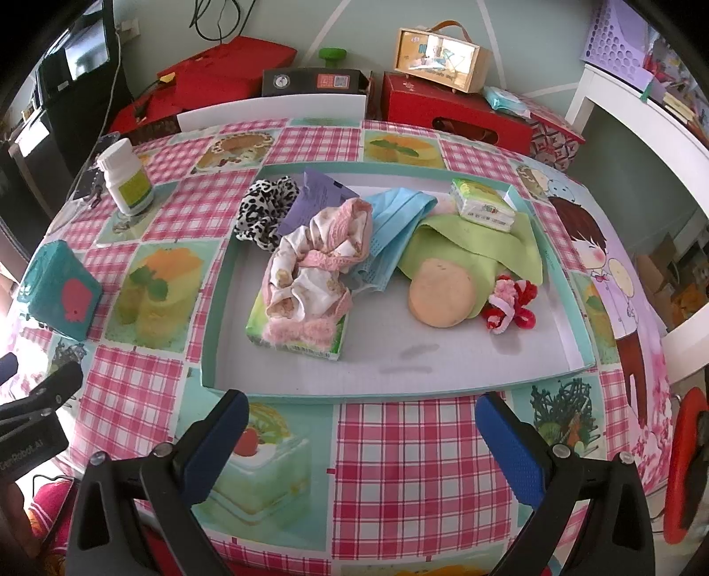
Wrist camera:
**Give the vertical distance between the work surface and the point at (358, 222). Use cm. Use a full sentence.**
Measured up from the work surface, the point at (358, 222) is at 5.9 centimetres.

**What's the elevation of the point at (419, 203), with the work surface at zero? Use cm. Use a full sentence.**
Measured up from the work surface, the point at (419, 203) is at 5.3 centimetres.

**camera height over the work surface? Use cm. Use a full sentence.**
The lens's height over the work surface is 18.0 centimetres.

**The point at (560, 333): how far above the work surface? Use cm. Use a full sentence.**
Measured up from the work surface, the point at (560, 333) is at 0.0 centimetres.

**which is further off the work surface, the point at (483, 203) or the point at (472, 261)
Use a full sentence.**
Of the point at (483, 203) and the point at (472, 261), the point at (483, 203) is higher.

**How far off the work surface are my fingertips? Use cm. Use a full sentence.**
The tool tip's height over the work surface is 4.9 centimetres.

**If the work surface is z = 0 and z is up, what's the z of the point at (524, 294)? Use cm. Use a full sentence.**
Measured up from the work surface, the point at (524, 294) is at 2.8 centimetres.

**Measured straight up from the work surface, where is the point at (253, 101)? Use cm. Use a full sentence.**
Measured up from the work surface, the point at (253, 101) is at 3.2 centimetres.

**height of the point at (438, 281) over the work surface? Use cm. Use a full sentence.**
Measured up from the work surface, the point at (438, 281) is at 3.1 centimetres.

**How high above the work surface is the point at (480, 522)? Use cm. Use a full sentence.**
The point at (480, 522) is 0.0 centimetres above the work surface.

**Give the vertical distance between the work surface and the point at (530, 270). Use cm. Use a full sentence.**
The point at (530, 270) is 2.2 centimetres above the work surface.

